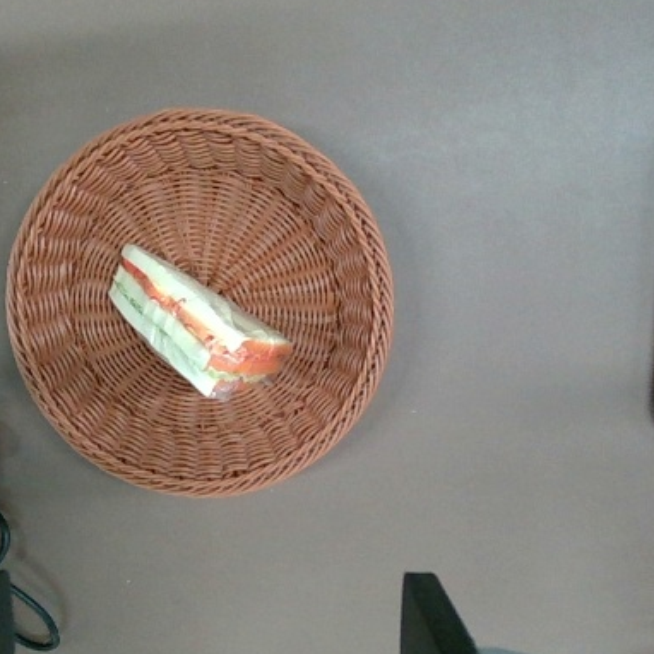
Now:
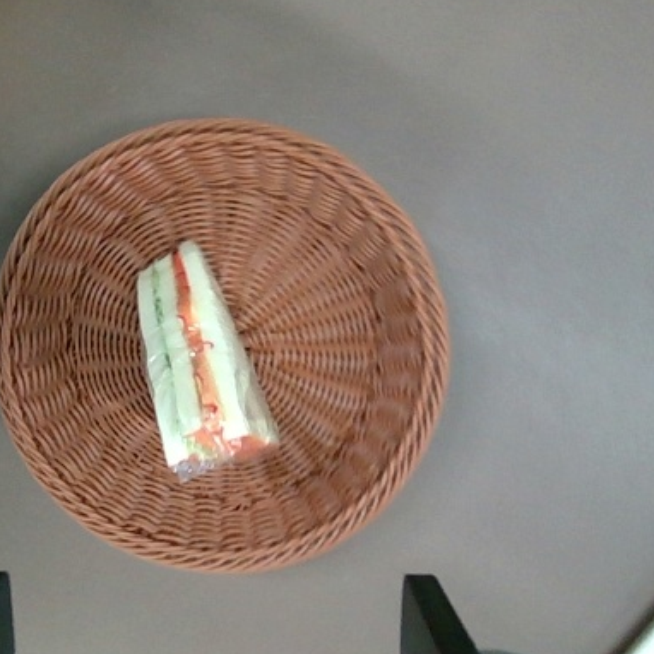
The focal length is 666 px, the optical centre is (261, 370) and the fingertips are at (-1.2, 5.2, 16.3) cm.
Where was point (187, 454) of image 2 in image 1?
[215, 381]
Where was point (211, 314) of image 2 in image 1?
[171, 280]
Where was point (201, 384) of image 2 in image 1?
[192, 329]
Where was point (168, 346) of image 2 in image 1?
[156, 322]
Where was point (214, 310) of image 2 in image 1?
[172, 277]
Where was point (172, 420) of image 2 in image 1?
[189, 366]
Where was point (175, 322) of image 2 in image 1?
[151, 304]
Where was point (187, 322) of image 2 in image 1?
[158, 297]
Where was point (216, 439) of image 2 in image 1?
[227, 357]
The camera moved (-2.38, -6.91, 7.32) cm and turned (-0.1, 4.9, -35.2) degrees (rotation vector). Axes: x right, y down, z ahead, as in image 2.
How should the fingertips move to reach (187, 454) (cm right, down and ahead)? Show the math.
Match in image 1: (215, 381)
Lens distortion: small
Without the rotation = (215, 381) rotated by (0.1, -4.9, 35.2) degrees = (163, 334)
Shift in y = 334 - 454 = -120 px
Pixels from centre = 334 - 370 = -36 px
Depth = (focal length * move down - pixels from centre * move ahead) / shift = (666 * (-6.91) - (-36) * 7.32) / (-120) = (-4602.06 - (-263.52)) / (-120) = -4338.54 / (-120) = 36.2 cm
Right of the camera = (x - centre x) * depth / focal length = (187 - 261) * 36.2 / 666 = -4.0 cm
Down from the camera = (y - centre y) * depth / focal length = (454 - 370) * 36.2 / 666 = 4.6 cm
Offset = (right, down, depth) - fingertips = (-4.0, 4.6, 36.2) - (-1.2, 5.2, 16.3) = (-2.8, -0.6, 19.9) cm
If I closed now, would that point be between the fingertips? no
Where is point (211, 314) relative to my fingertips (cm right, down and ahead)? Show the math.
Match in image 1: (171, 280)
Lens distortion: small
Without the rotation = (171, 280) rotated by (0.1, -4.9, 35.2) degrees = (186, 225)
Shift in y = 225 - 314 = -89 px
Pixels from centre = 225 - 370 = -145 px
Depth = (focal length * move down - pixels from centre * move ahead) / shift = (666 * (-6.91) - (-145) * 7.32) / (-89) = (-4602.06 - (-1061.4)) / (-89) = -3540.66 / (-89) = 39.8 cm
Right of the camera = (x - centre x) * depth / focal length = (211 - 261) * 39.8 / 666 = -3.0 cm
Down from the camera = (y - centre y) * depth / focal length = (314 - 370) * 39.8 / 666 = -3.3 cm
Offset = (right, down, depth) - fingertips = (-3.0, -3.3, 39.8) - (-1.2, 5.2, 16.3) = (-1.8, -8.5, 23.5) cm
If I closed now, would that point be between the fingertips? no
